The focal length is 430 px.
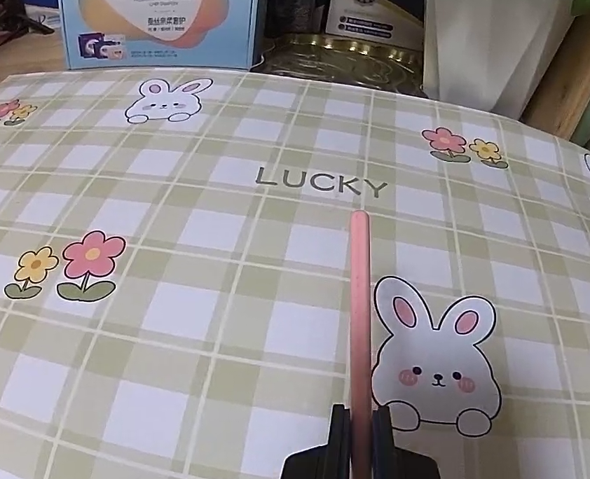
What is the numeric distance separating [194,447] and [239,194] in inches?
6.66

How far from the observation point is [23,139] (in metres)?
0.34

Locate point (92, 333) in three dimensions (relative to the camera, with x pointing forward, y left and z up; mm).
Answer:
(205, 107, -45)

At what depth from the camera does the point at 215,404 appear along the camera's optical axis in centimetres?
18.4

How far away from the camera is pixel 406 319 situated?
0.22 m

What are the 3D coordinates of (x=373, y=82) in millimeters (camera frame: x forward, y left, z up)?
(508, -92, 199)

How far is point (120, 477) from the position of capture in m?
0.15

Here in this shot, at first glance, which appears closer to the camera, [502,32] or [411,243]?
[411,243]

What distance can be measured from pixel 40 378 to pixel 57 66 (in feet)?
1.71

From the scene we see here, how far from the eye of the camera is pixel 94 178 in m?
0.29

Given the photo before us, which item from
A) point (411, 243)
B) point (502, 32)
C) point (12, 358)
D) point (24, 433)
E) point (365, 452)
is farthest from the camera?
point (502, 32)

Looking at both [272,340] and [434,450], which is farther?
[272,340]

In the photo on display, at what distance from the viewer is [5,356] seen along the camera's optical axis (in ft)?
0.62

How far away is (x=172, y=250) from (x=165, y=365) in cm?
7.6

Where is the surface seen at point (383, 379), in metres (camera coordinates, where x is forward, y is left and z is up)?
(0.197, -0.042, -0.068)

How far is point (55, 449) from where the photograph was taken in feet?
0.52

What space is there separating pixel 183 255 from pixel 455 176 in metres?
0.22

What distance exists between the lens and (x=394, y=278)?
24.5 centimetres

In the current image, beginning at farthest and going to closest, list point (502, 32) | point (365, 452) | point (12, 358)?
point (502, 32)
point (12, 358)
point (365, 452)

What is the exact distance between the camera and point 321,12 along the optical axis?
60.9cm

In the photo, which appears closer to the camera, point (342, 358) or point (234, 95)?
point (342, 358)

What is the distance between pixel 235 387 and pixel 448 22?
1.268 feet

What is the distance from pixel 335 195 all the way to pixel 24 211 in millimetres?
226
